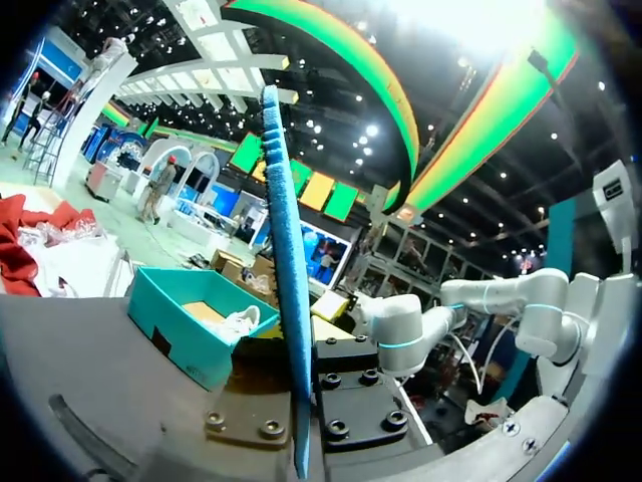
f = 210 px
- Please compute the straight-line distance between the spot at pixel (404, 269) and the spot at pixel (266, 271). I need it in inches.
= 78.0
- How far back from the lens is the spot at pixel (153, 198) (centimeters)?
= 446.9
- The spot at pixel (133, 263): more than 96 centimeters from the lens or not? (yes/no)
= Yes.
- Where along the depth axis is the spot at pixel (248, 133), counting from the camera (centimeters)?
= 787.8
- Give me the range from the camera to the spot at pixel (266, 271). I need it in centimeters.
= 314.6
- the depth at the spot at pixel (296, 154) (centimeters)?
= 826.3
